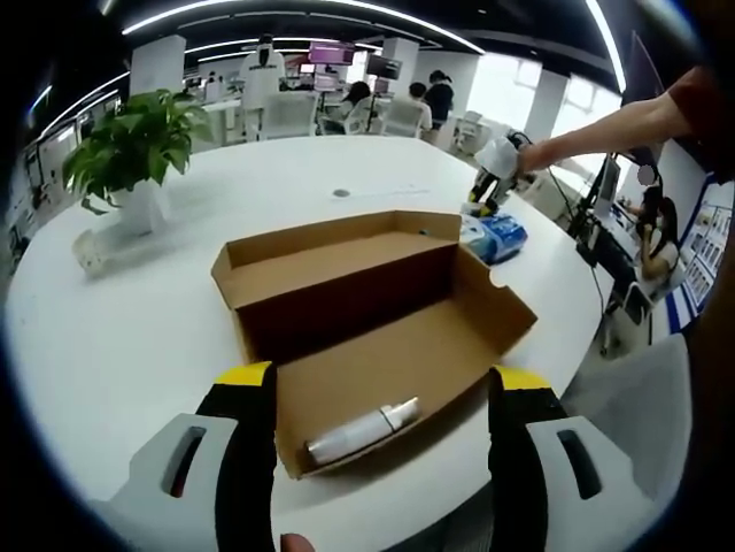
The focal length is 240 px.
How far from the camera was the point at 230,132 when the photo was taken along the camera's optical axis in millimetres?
2651

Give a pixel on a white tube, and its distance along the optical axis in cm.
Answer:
(360, 429), 18.8 cm

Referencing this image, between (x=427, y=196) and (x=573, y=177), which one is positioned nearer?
(x=427, y=196)

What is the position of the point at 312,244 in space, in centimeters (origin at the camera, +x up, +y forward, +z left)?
(3.7, 37.0, 10.2)

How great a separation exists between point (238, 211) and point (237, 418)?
492mm

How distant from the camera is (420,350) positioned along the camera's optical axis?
0.29m

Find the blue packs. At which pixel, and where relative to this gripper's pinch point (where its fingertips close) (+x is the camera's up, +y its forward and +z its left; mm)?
[497,236], offset (111, 307, -235)

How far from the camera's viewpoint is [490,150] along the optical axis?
37.4 centimetres

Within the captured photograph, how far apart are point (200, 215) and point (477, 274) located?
1.793ft

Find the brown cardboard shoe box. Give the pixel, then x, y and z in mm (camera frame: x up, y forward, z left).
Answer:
(379, 305), at (-48, 308, -2)

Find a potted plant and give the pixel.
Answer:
[132,144]

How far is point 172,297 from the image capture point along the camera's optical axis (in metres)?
0.27

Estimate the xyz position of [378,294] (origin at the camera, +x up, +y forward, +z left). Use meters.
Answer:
(-0.033, 0.295, 0.000)

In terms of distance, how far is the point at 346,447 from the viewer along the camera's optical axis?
173 millimetres

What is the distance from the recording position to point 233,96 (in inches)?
136.33

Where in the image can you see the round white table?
(138, 311)

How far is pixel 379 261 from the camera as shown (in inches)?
10.73

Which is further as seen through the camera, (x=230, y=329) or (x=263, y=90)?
(x=263, y=90)

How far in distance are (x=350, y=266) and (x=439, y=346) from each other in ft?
0.50

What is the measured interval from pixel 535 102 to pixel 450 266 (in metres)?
5.30

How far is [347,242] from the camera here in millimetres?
392
